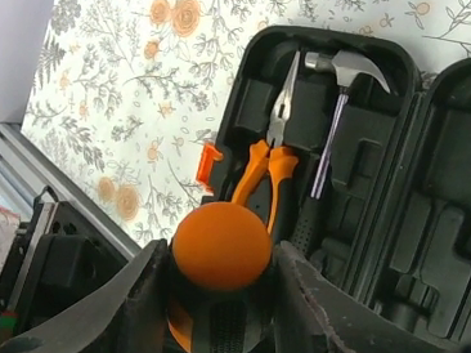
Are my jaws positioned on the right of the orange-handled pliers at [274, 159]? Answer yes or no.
No.

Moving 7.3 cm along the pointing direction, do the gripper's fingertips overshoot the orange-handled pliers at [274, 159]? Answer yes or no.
No.

